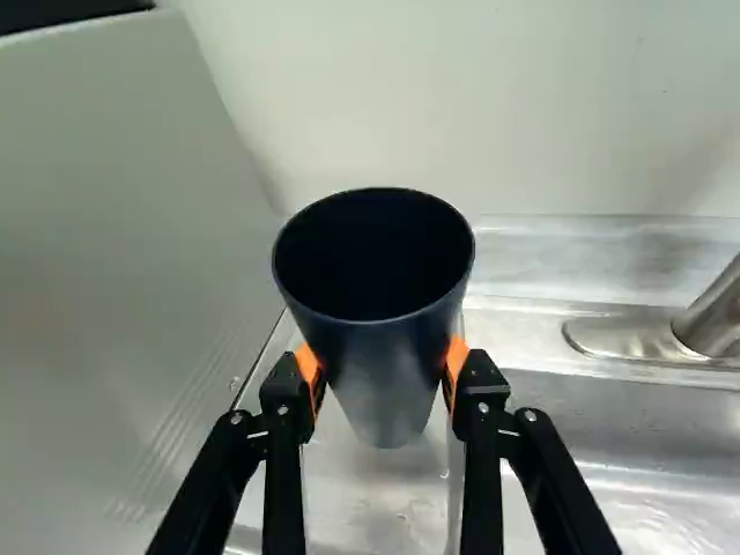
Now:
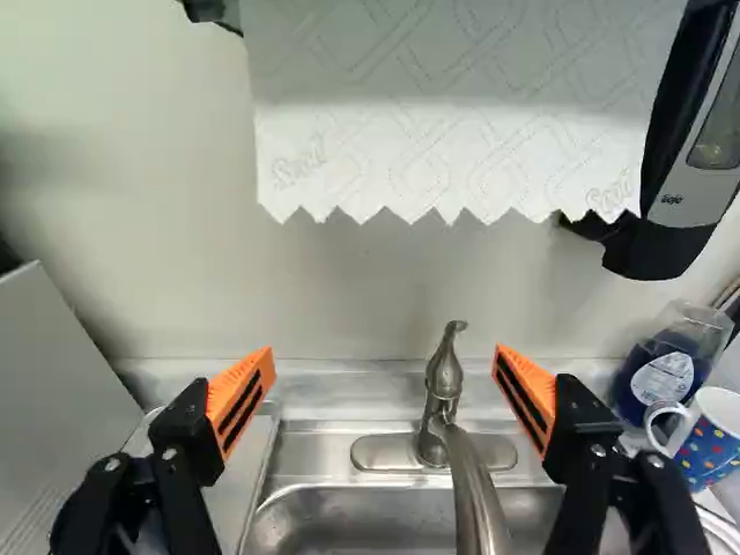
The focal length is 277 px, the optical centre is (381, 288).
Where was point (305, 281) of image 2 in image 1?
[549, 57]
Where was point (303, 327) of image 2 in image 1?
[510, 157]
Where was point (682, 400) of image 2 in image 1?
out of view
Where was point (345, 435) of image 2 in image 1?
[546, 314]
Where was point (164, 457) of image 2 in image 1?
on the gripper
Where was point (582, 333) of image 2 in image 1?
out of view
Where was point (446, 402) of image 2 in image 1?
out of view
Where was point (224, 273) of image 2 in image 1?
[418, 53]
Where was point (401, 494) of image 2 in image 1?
[649, 389]
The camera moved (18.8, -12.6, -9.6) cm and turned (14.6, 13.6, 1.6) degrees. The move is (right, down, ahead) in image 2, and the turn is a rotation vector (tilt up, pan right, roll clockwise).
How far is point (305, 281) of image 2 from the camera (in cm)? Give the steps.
Same point in image 1: (549, 57)
Lens distortion: small
Corrected for the turn = (549, 57) rotated by (-14.6, -13.6, -1.6) degrees = (448, 169)
Disparity in x = 448 - 305 = 143 px
Pixels from centre = 448 - 381 = 67 px
Depth = (focal length * move right - pixels from centre * move ahead) / disparity = (277 * 18.8 - 67 * (-9.6)) / 143 = (5207.6 - (-643.2)) / 143 = 5850.8 / 143 = 40.9 cm
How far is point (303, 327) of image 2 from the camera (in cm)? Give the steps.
Same point in image 1: (510, 157)
Lens distortion: small
Corrected for the turn = (510, 157) rotated by (-14.6, -13.6, -1.6) degrees = (428, 240)
Disparity in x = 428 - 303 = 125 px
Pixels from centre = 428 - 381 = 47 px
Depth = (focal length * move right - pixels from centre * move ahead) / disparity = (277 * 18.8 - 47 * (-9.6)) / 125 = (5207.6 - (-451.2)) / 125 = 5658.8 / 125 = 45.3 cm
